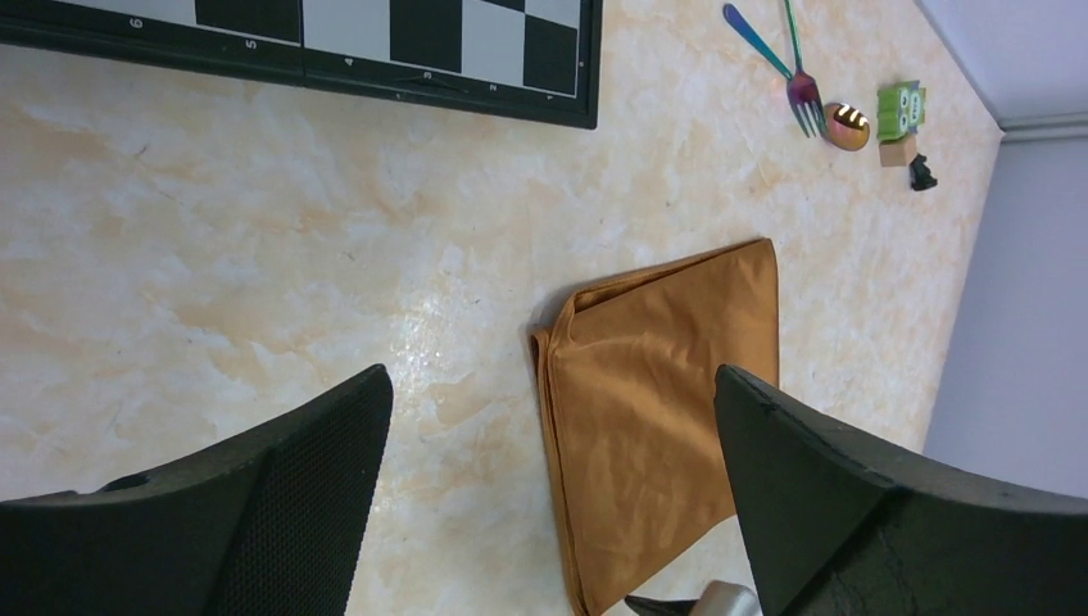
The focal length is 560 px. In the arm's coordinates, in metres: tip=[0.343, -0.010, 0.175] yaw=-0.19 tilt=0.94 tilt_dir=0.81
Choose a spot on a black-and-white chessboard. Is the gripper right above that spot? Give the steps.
Black-and-white chessboard: pixel (493, 57)
Where the gripper would land: (363, 315)
Gap right in the image ≈ 0.058 m
Gap up in the image ≈ 0.126 m
Image right, in the arm's axes = (cos(yaw), sin(yaw)) = (cos(-0.19), sin(-0.19)) = (0.982, -0.189)
Image up, in the arm's axes = (-sin(yaw), cos(yaw)) = (0.189, 0.982)
Move = gap right × image right + gap up × image up = 0.058 × (0.982, -0.189) + 0.126 × (0.189, 0.982) = (0.081, 0.113) m
Target = tip + move = (0.343, -0.010) + (0.081, 0.113) = (0.424, 0.103) m
Length of the move = √(0.081² + 0.113²) = 0.139 m
Lined up (within 0.02 m)? 0.139 ≥ 0.02, so no
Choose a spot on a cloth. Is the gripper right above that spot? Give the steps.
Cloth: pixel (674, 320)
Where the gripper would land: (363, 315)
Gap right in the image ≈ 0.225 m
Gap up in the image ≈ -0.021 m
Image right, in the arm's axes = (cos(yaw), sin(yaw)) = (cos(-0.19), sin(-0.19)) = (0.982, -0.189)
Image up, in the arm's axes = (-sin(yaw), cos(yaw)) = (0.189, 0.982)
Move = gap right × image right + gap up × image up = 0.225 × (0.982, -0.189) + (-0.021) × (0.189, 0.982) = (0.217, -0.063) m
Target = tip + move = (0.343, -0.010) + (0.217, -0.063) = (0.560, -0.073) m
Length of the move = √(0.217² + (-0.063)²) = 0.226 m
Lined up (within 0.02 m)? 0.226 ≥ 0.02, so no
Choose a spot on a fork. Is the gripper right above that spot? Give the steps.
Fork: pixel (802, 95)
Where the gripper would land: (363, 315)
Gap right in the image ≈ 0.367 m
Gap up in the image ≈ 0.159 m
Image right, in the arm's axes = (cos(yaw), sin(yaw)) = (cos(-0.19), sin(-0.19)) = (0.982, -0.189)
Image up, in the arm's axes = (-sin(yaw), cos(yaw)) = (0.189, 0.982)
Move = gap right × image right + gap up × image up = 0.367 × (0.982, -0.189) + 0.159 × (0.189, 0.982) = (0.390, 0.087) m
Target = tip + move = (0.343, -0.010) + (0.390, 0.087) = (0.733, 0.077) m
Length of the move = √(0.390² + 0.087²) = 0.400 m
Lined up (within 0.02 m)? 0.400 ≥ 0.02, so no
